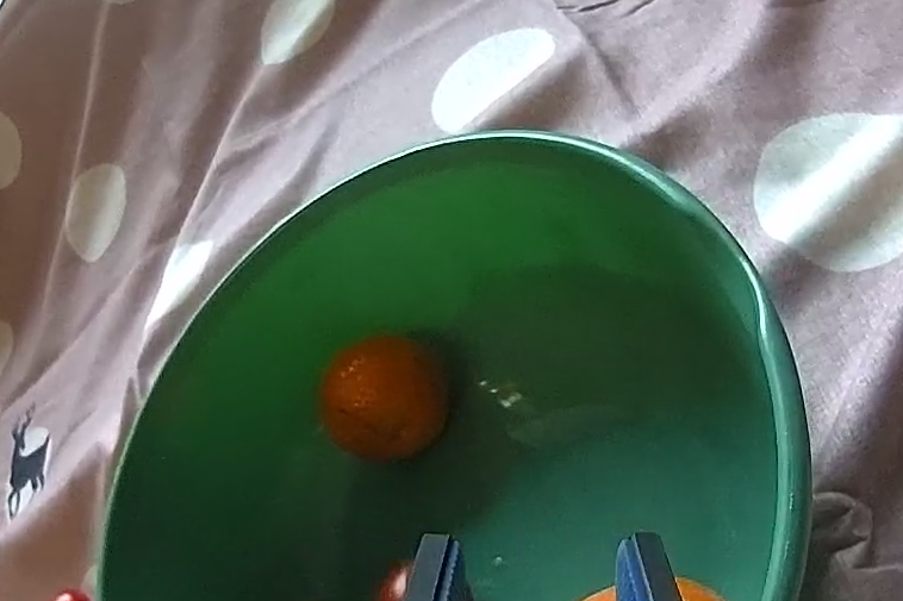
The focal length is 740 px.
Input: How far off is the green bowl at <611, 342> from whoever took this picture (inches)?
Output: Estimated at 8.9 in.
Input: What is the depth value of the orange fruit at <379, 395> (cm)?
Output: About 23.0 cm.
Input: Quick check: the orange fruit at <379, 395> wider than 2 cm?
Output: Yes.
